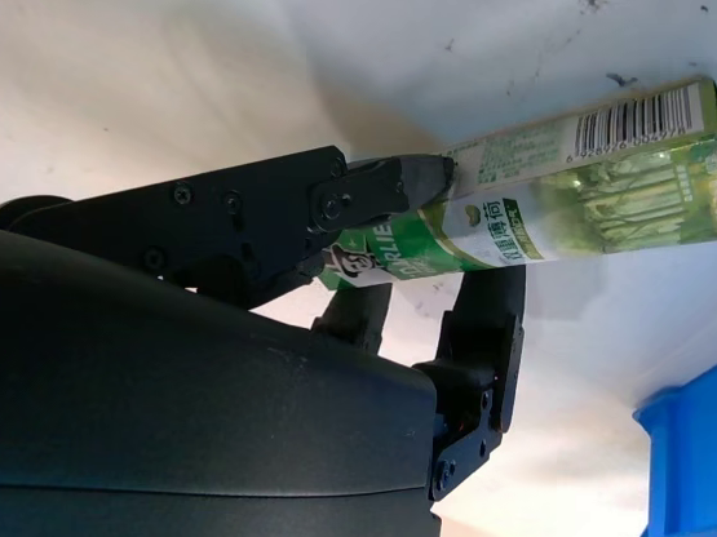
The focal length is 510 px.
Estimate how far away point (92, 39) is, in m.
0.183
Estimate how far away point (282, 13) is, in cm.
15.3
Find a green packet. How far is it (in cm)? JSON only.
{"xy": [625, 174], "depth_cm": 12.0}
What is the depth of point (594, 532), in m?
0.513
